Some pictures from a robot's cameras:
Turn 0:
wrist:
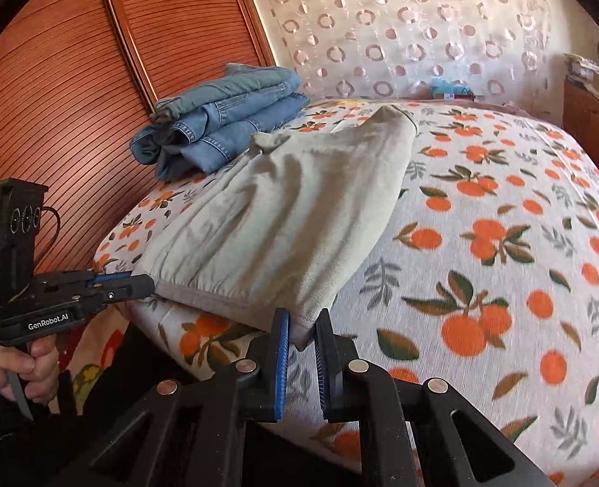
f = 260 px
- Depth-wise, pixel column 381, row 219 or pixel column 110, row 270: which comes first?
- Should be pixel column 381, row 219.
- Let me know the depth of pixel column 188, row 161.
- Roughly 36.2 cm from the viewpoint.
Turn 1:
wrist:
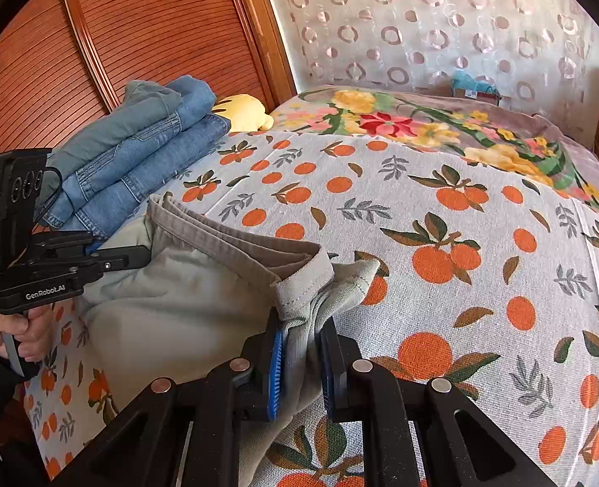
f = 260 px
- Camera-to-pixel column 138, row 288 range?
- Its depth is about 16.1 cm.
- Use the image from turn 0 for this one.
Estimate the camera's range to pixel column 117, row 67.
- Pixel column 117, row 67 sits about 57.6 cm away.
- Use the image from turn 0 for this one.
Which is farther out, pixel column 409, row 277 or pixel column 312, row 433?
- That's pixel column 409, row 277.
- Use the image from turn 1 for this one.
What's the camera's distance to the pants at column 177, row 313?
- Approximately 14.1 cm.
